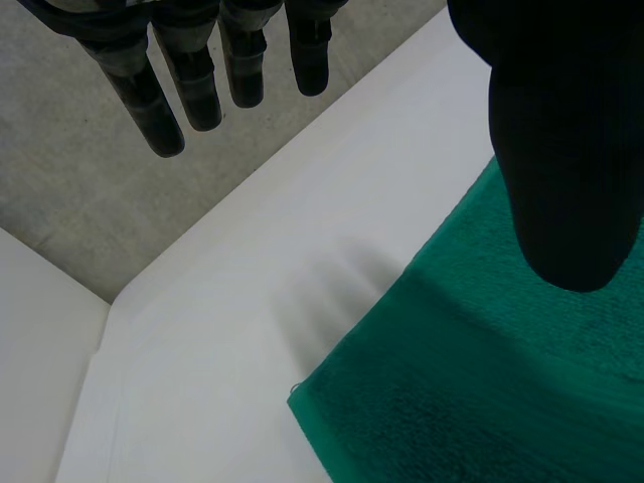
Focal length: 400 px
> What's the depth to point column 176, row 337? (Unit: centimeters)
40.1 centimeters
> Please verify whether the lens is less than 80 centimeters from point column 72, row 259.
yep
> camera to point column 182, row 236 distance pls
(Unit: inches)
26.1 inches
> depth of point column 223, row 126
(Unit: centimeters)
63.7 centimeters
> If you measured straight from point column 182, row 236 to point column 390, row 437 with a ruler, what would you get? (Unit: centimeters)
55.7 centimeters
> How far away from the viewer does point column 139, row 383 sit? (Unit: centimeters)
38.0 centimeters
